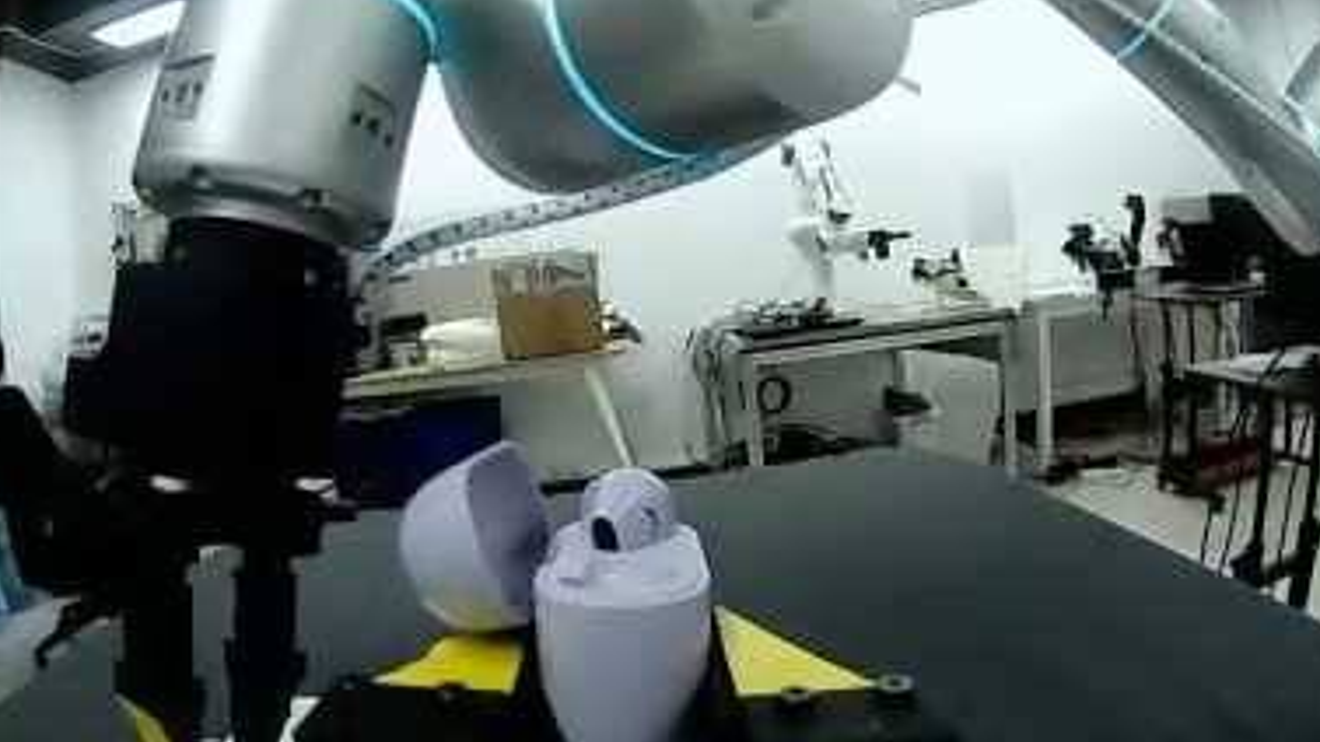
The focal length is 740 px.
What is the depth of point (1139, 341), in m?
3.001
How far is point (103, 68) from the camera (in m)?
3.083
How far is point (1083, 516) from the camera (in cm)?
42.7
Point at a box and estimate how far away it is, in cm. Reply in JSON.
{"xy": [540, 295], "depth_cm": 243.7}
